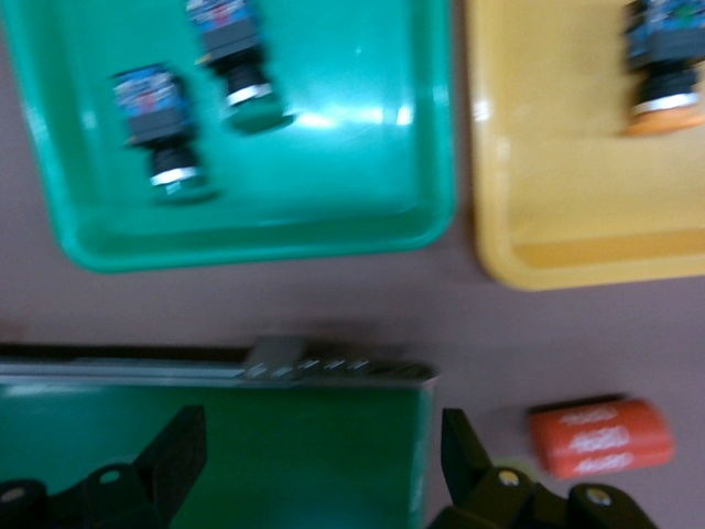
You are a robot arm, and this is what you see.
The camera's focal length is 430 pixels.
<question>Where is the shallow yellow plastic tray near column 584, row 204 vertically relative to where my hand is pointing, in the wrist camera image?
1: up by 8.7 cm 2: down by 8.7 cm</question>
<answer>1</answer>
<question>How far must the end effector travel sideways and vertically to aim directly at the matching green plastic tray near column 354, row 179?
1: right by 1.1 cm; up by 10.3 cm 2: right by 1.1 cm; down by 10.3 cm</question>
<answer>1</answer>
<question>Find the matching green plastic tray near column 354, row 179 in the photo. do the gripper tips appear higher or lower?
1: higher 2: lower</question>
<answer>2</answer>
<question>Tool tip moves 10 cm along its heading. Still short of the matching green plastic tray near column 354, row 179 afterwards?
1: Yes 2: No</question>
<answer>1</answer>
